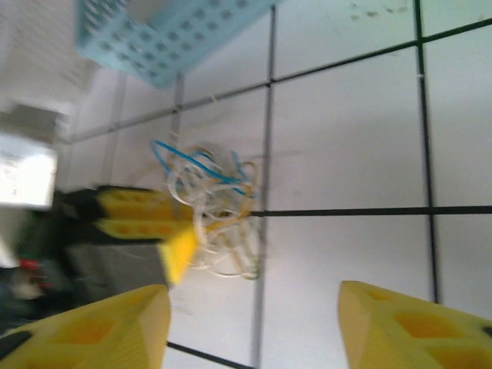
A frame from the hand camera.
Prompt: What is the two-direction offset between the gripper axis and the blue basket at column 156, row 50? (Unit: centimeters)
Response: left 7.8 cm, up 6.2 cm

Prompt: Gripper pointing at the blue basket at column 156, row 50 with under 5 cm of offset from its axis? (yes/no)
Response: no

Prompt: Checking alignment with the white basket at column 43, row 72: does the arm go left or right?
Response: left

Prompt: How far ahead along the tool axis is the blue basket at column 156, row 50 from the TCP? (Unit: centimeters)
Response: 21.2 cm

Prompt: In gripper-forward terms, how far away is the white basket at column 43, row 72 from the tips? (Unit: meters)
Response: 0.291 m

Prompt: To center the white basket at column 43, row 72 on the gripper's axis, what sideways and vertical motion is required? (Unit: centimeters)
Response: left 23.0 cm, up 3.7 cm

